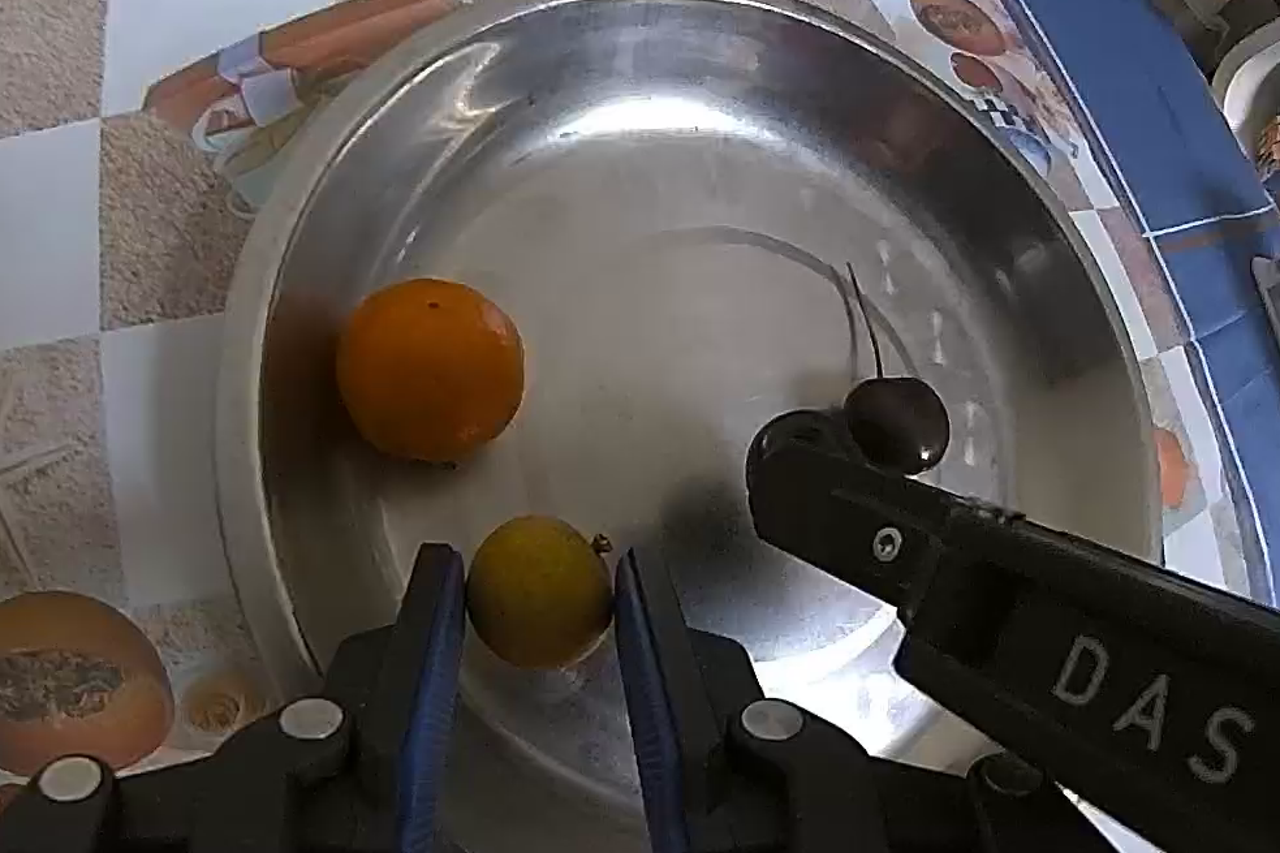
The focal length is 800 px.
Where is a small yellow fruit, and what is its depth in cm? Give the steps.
Position in the image: (541, 582)
Endpoints: (539, 516), (539, 667)
Size in the image = 667 − 516 = 151 px
True size ≈ 2.4 cm
Depth = focal length × true size ÷ size in the image = 800 × 2.4 ÷ 151 = 12.7 cm
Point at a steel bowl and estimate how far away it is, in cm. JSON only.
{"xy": [663, 166], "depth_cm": 20.2}
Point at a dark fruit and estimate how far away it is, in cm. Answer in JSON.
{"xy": [895, 418], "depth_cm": 17.1}
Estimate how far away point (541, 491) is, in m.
0.167
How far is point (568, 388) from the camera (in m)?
0.176
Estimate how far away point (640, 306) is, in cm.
18.8
